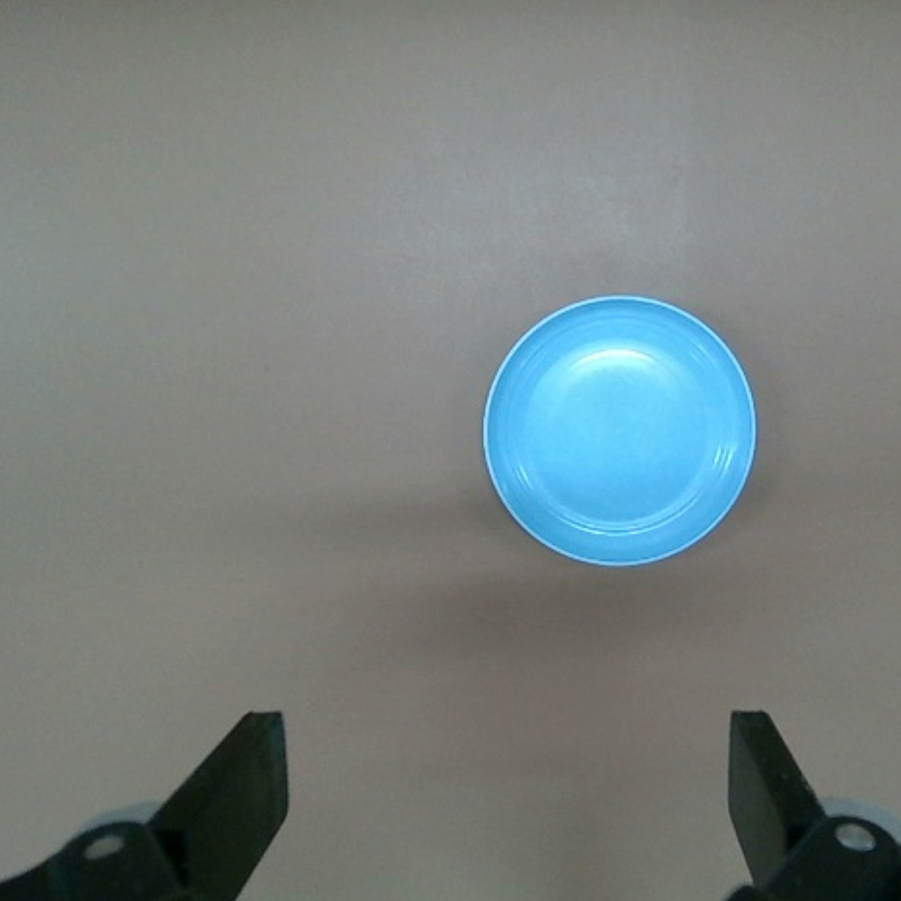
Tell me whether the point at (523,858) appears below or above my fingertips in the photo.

Below

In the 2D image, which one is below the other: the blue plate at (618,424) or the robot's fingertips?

The robot's fingertips

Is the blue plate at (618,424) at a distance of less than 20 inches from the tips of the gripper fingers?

Yep

